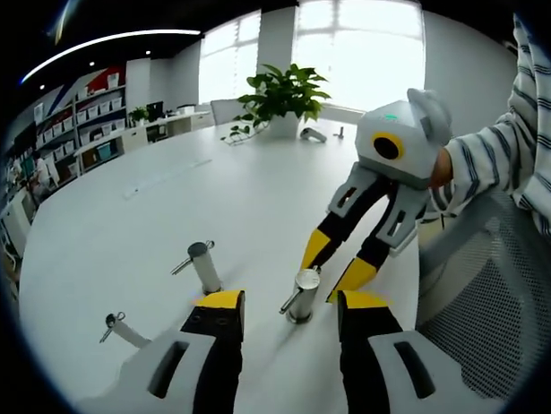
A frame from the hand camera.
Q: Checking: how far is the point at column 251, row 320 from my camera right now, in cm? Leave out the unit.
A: 16.2
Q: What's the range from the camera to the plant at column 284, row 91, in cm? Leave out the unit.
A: 68.9
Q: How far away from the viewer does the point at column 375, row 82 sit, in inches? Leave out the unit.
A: 66.6
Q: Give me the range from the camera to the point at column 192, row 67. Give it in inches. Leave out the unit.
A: 128.2
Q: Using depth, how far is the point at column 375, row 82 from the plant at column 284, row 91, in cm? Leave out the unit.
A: 184.1
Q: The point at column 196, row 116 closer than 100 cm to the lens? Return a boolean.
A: false
